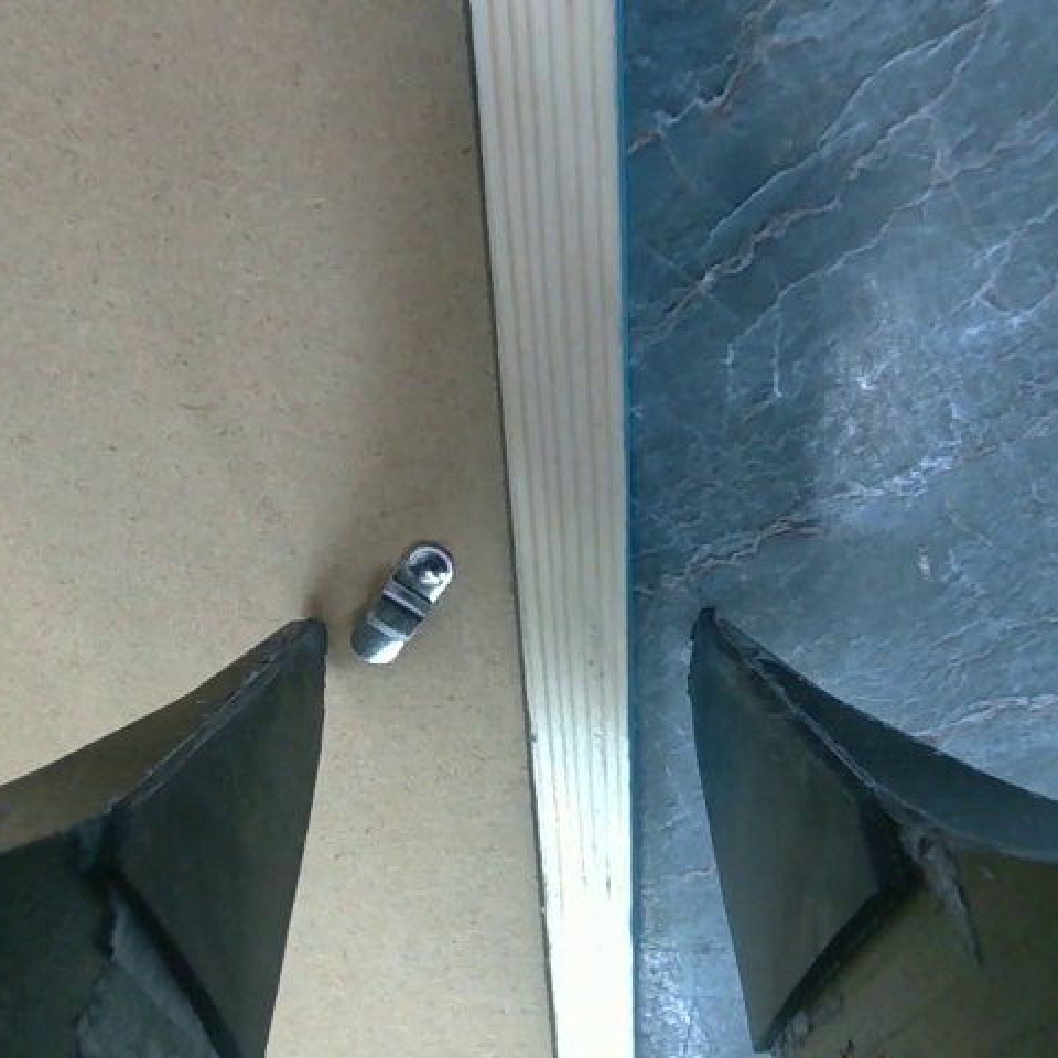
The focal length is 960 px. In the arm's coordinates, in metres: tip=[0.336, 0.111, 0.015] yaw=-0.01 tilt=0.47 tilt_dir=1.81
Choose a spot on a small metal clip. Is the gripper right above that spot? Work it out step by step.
Small metal clip: at (422, 574)
Spot straight below the gripper: (509, 629)
Error right in the picture ~ -0.013 m
Error up in the picture ~ 0.011 m
Picture right, in the arm's axes = (cos(yaw), sin(yaw)) = (cos(-0.01), sin(-0.01)) = (1.000, -0.010)
Picture up, in the arm's axes = (-sin(yaw), cos(yaw)) = (0.010, 1.000)
Move = error right * picture right + error up * picture up = -0.013 * (1.000, -0.010) + 0.011 * (0.010, 1.000) = (-0.013, 0.011) m
Target = tip + move = (0.336, 0.111) + (-0.013, 0.011) = (0.323, 0.122) m
Length of the move = sqrt((-0.013)**2 + 0.011**2) = 0.017 m
Lined up (within 0.02 m)? 0.017 < 0.02, so yes
